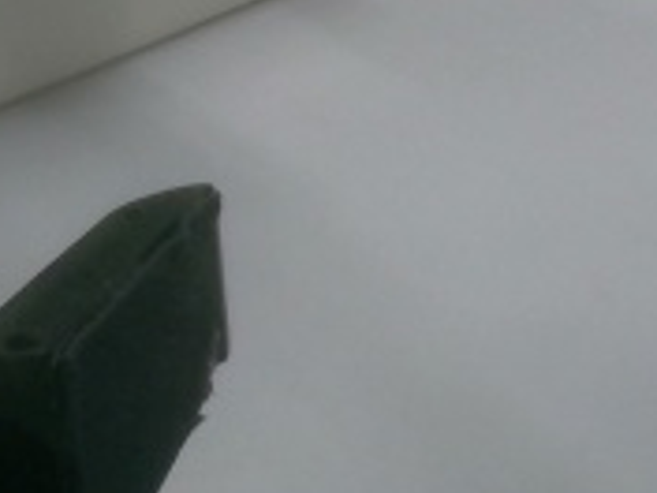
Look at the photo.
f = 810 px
Relative to the camera, is pixel (535, 218) nearer than pixel (393, 117)? (yes/no)
yes
Depth to pixel (300, 375), please. Report lengths in millimeters.
Around 247 mm.
From this vantage point, how far off is pixel (640, 192)? Report lengths in millimeters.
Roughly 283 mm.
